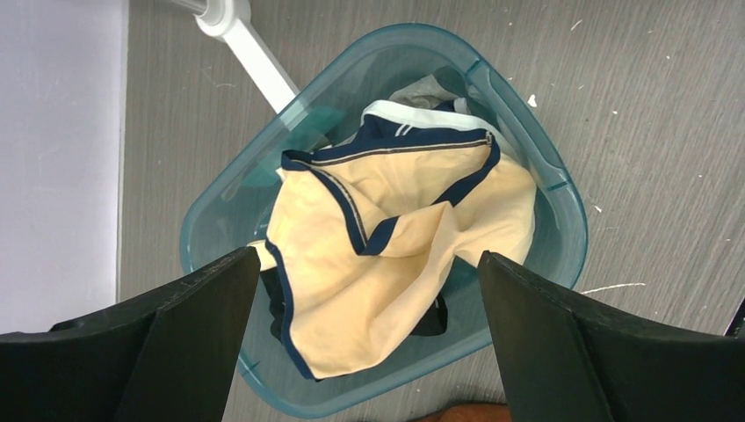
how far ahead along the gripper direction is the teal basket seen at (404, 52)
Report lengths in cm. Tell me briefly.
19.8 cm or so.
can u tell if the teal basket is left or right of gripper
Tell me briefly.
Right.
